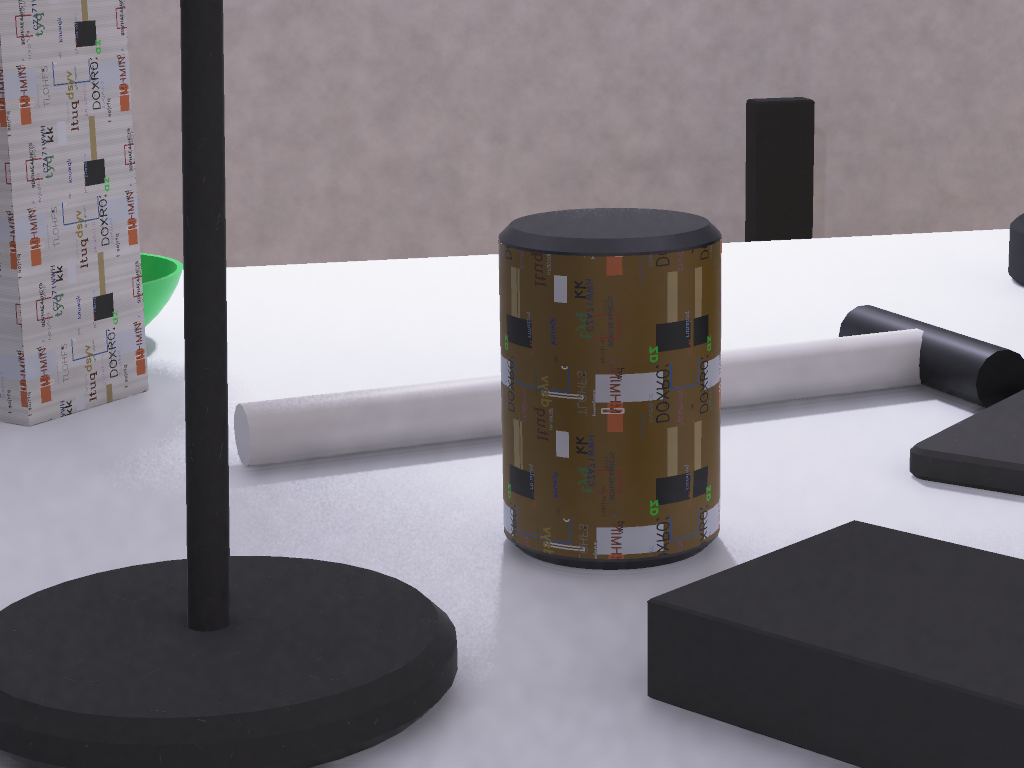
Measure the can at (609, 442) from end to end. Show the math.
Physical size ≈ 12.3 cm
Endpoints: (609, 208), (609, 569)
Apparent size = 569 − 208 = 361 px
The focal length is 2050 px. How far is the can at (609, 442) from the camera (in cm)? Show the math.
Depth = focal length × physical size / apparent size = 2050 × 12.3 / 361 = 69.8 cm
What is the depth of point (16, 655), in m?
0.56
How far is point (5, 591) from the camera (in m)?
0.66
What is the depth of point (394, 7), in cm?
395.1
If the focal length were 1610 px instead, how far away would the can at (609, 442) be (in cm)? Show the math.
Depth = focal length × physical size / apparent size = 1610 × 12.3 / 361 = 54.9 cm
